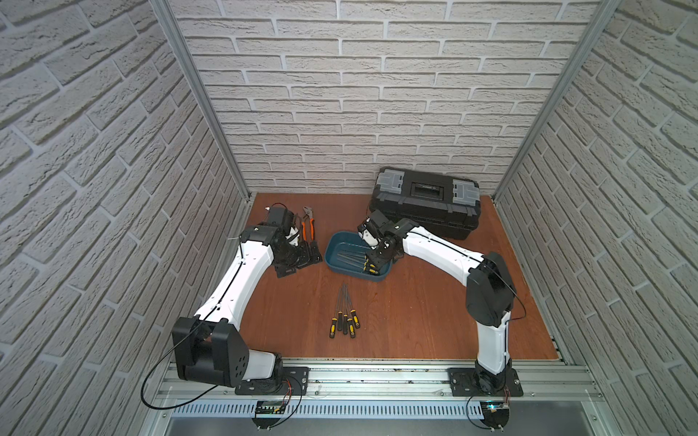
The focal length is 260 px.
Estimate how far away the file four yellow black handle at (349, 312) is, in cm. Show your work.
True size ≈ 16.2 cm
Endpoints: (345, 288), (353, 337)
Size in the image = √((353 − 345)² + (337 − 288)²) = 50 px
Depth = focal length × true size ÷ size in the image = 260 × 16.2 ÷ 50 = 84.2 cm
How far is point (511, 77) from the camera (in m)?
0.865
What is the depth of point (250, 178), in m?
1.203
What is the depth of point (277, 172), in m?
1.174
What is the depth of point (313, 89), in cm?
89.4
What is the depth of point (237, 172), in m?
1.145
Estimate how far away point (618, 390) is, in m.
0.688
